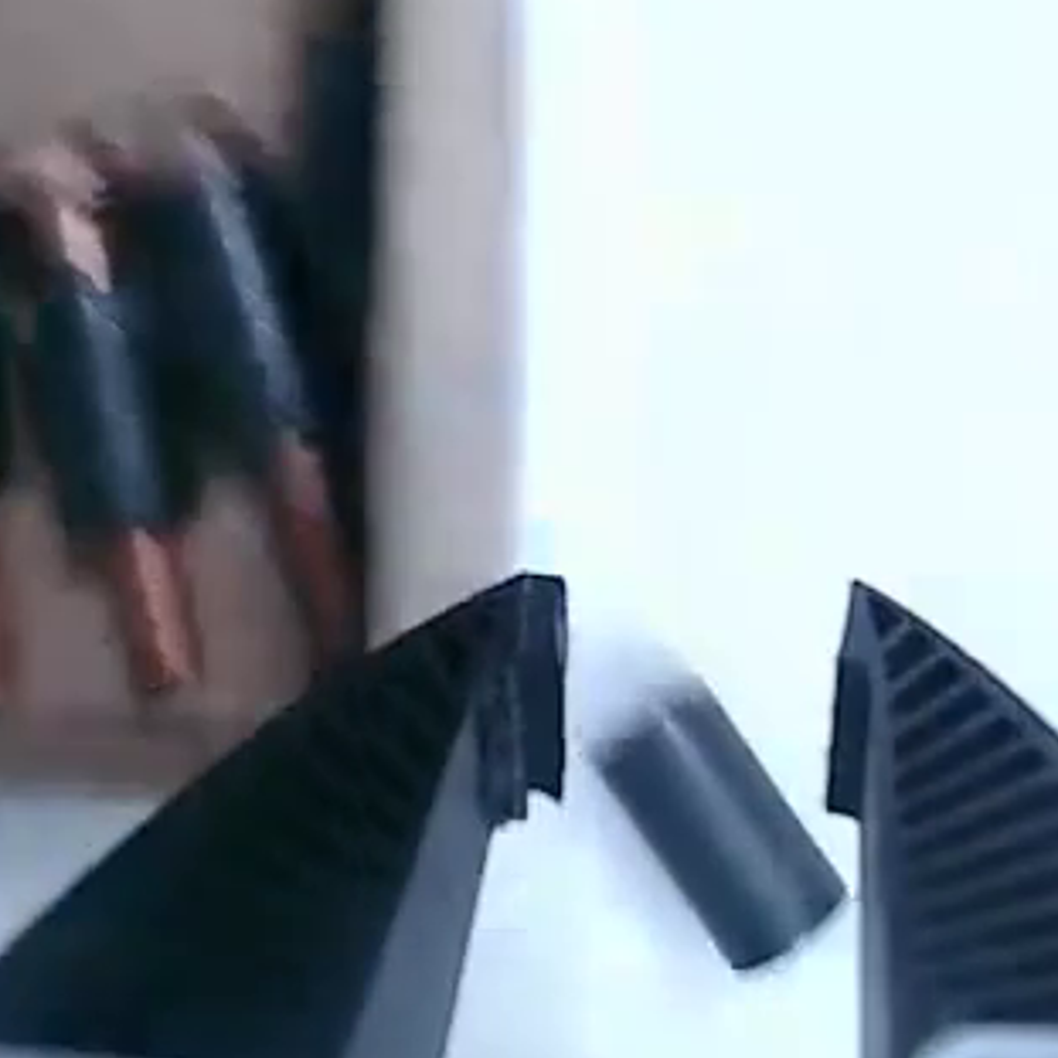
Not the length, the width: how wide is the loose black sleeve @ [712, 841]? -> roughly 17 mm
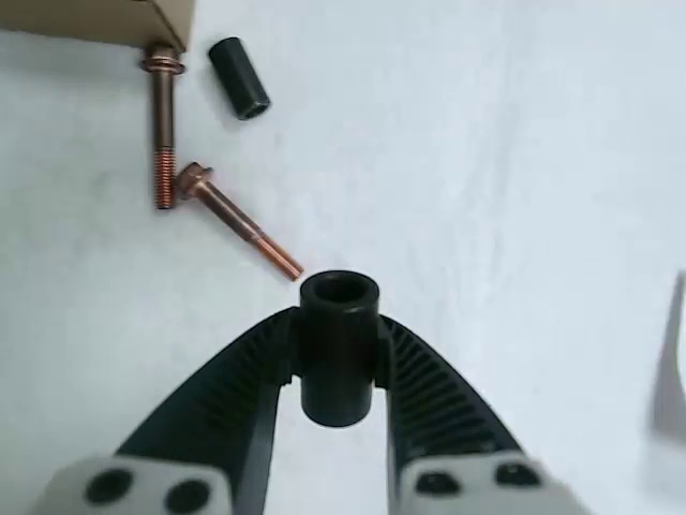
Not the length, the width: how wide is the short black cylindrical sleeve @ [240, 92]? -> roughly 18 mm
